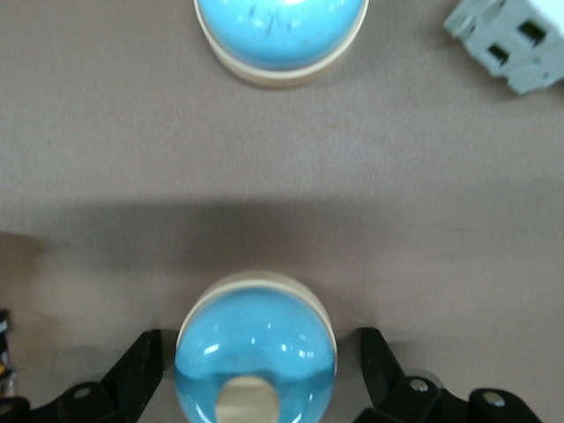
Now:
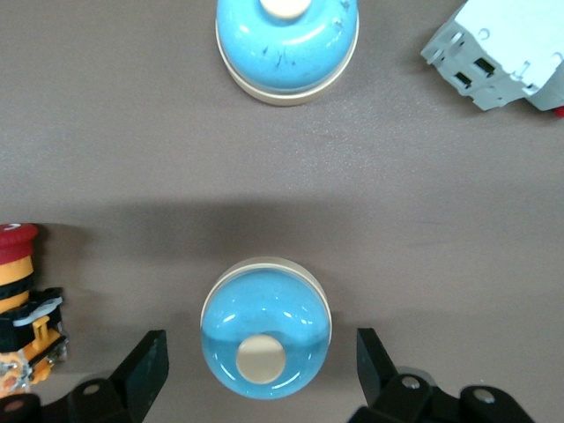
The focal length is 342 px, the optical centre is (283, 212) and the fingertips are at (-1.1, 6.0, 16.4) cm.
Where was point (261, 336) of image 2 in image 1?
[248, 378]
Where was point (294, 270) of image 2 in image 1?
[291, 289]
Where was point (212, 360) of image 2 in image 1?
[187, 403]
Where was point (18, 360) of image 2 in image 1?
out of view
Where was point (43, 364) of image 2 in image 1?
out of view
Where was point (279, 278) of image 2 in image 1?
[272, 299]
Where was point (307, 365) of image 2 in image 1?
[308, 407]
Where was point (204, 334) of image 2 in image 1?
[178, 369]
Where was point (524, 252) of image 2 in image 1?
out of view
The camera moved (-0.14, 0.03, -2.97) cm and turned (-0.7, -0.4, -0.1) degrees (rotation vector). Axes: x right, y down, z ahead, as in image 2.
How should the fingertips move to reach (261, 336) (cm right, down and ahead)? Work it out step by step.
Same point in image 1: (248, 378)
Lens distortion: small
With the camera's turn undone = (248, 378) rotated by (0.7, 0.4, 0.1) degrees = (250, 373)
Parallax in y = 373 - 336 = 37 px
Pixels from centre = 373 - 212 = 161 px
Depth = (focal length · move down - pixels from centre · move ahead) / parallax = (342 · 0.03 - 161 · (-2.97)) / 37 = (10.26 - (-478.17)) / 37 = 488.43 / 37 = 13.2 cm
Right of the camera = (x - centre x) · depth / focal length = (261 - 283) · 13.2 / 342 = -0.8 cm
Down from the camera = (y - centre y) · depth / focal length = (336 - 212) · 13.2 / 342 = 4.8 cm
Offset = (right, down, depth) - fingertips = (-0.8, 4.8, 13.2) - (-1.1, 6.0, 16.4) = (0.3, -1.2, -3.2) cm
If I closed now, would that point be between the fingertips? maybe
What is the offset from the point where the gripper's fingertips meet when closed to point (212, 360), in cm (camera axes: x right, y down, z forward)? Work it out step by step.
Same point in image 1: (187, 403)
Lens distortion: small
With the camera's turn undone = (187, 403) rotated by (0.7, 0.4, 0.1) degrees = (190, 397)
Parallax in y = 397 - 360 = 37 px
Pixels from centre = 397 - 212 = 185 px
Depth = (focal length · move down - pixels from centre · move ahead) / parallax = (342 · 0.03 - 185 · (-2.97)) / 37 = (10.26 - (-549.45)) / 37 = 559.71 / 37 = 15.1 cm
Right of the camera = (x - centre x) · depth / focal length = (212 - 283) · 15.1 / 342 = -3.1 cm
Down from the camera = (y - centre y) · depth / focal length = (360 - 212) · 15.1 / 342 = 6.5 cm
Offset = (right, down, depth) - fingertips = (-3.1, 6.5, 15.1) - (-1.1, 6.0, 16.4) = (-2.0, 0.5, -1.3) cm
If I closed now, would that point be between the fingertips? maybe
